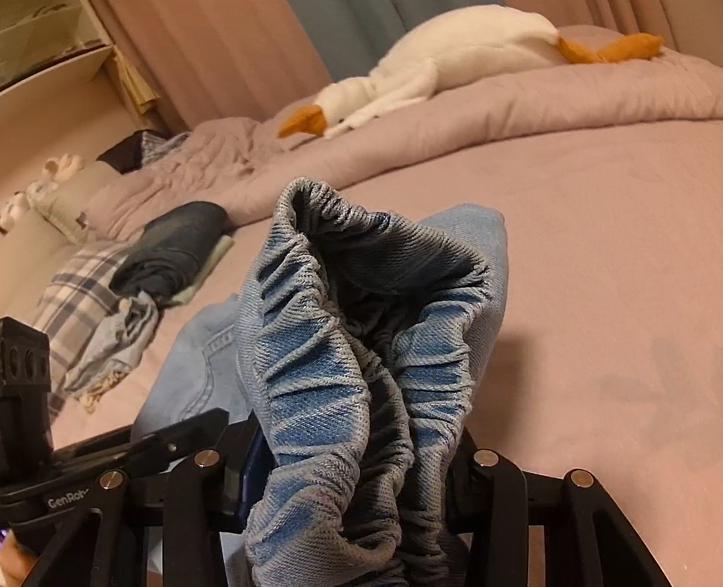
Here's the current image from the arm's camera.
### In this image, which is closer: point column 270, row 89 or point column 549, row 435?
Point column 549, row 435

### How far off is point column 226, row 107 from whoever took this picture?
124.5 centimeters

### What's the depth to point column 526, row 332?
20.4 centimeters

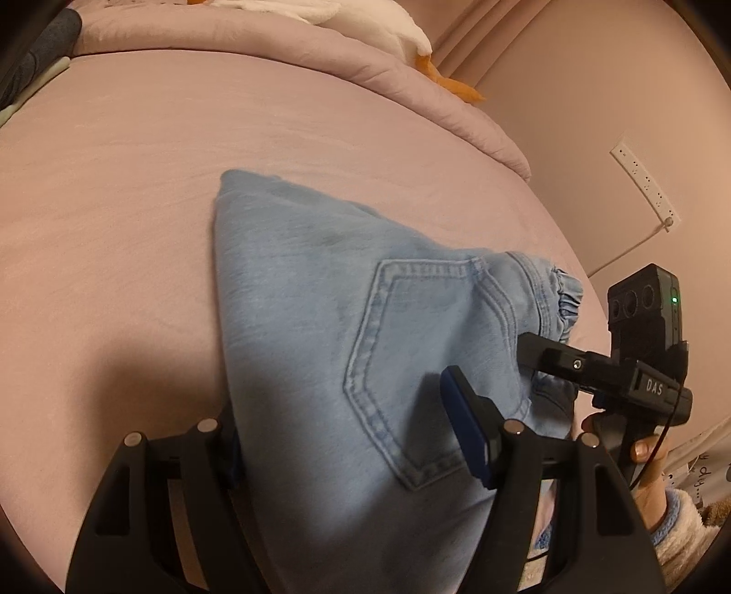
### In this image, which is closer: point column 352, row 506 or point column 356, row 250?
Point column 352, row 506

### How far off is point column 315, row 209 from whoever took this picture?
12.6 centimeters

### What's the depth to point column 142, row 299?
8.8 centimeters

